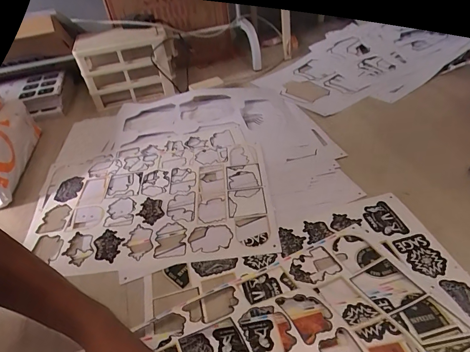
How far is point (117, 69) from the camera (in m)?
0.95
